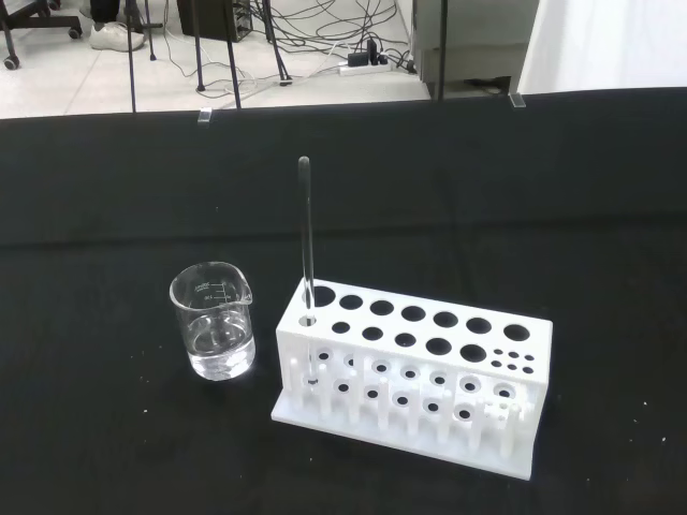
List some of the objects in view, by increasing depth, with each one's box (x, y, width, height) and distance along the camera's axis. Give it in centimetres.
- white test tube rack: [272, 280, 281, 200], 54.5 cm
- glass beaker: [170, 262, 85, 119], 64.7 cm
- white power strip: [339, 62, 53, 14], 278.3 cm
- office chair: [0, 0, 83, 71], 310.3 cm

